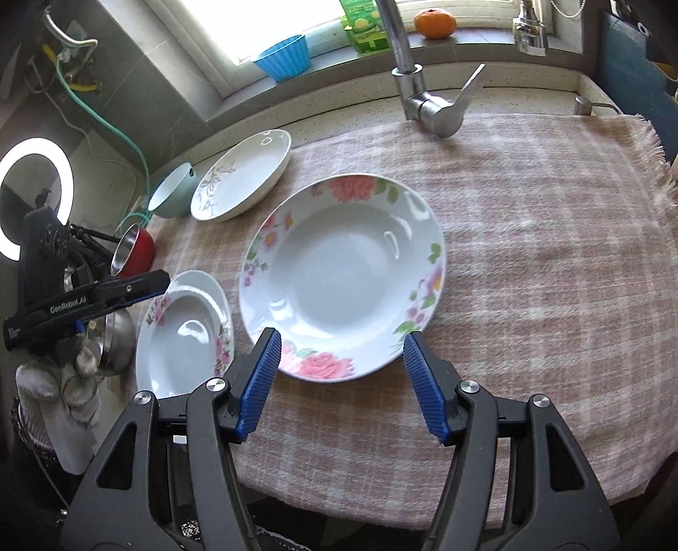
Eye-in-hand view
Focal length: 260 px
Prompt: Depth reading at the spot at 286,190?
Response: 314 mm

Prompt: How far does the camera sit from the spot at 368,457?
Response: 160 mm

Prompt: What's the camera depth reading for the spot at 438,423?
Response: 66 mm

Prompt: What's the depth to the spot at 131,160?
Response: 562 mm

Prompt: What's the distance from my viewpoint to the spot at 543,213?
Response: 182 mm

